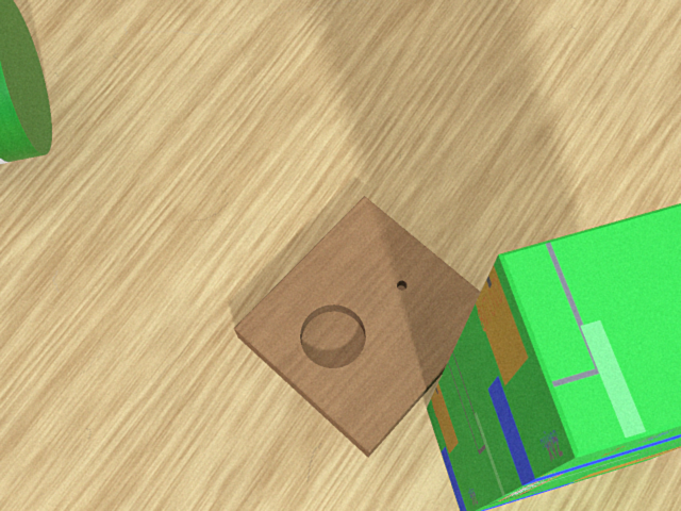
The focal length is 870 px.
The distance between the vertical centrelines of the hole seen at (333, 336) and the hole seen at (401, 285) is 0.035 m.
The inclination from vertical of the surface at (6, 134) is 16 deg.
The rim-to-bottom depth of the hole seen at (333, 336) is 0.010 m.
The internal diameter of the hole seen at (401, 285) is 0.004 m.
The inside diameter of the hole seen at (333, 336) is 0.026 m.
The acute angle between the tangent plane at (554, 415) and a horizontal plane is 89 deg.
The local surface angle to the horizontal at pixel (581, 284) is 0 deg.
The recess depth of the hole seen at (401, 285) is 0.007 m.
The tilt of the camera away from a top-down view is 20 deg.
